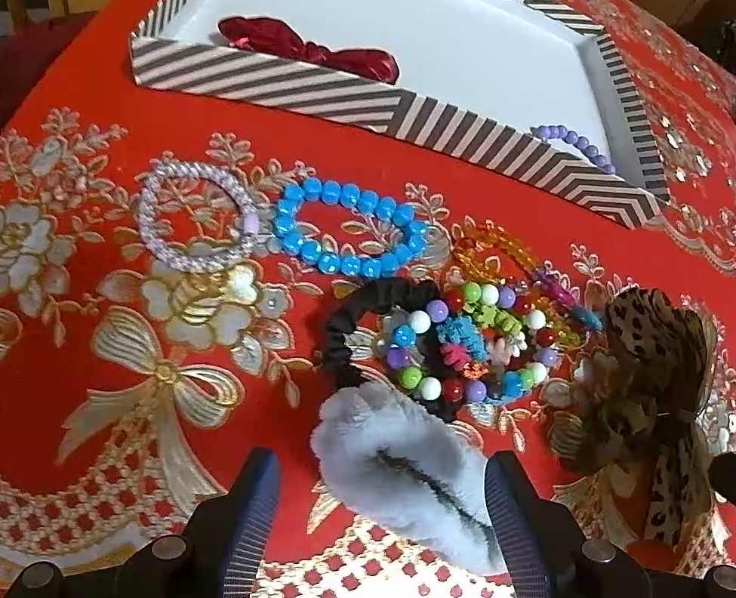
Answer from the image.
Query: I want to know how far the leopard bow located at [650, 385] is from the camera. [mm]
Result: About 212 mm from the camera.
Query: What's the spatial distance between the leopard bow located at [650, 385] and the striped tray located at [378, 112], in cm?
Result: ~20.3 cm
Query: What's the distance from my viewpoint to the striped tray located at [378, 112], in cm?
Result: 23.2 cm.
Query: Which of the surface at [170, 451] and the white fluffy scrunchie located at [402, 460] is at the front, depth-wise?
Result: The white fluffy scrunchie located at [402, 460].
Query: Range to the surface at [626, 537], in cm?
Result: Maybe 19.1 cm.
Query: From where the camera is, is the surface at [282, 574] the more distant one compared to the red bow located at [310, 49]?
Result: No.
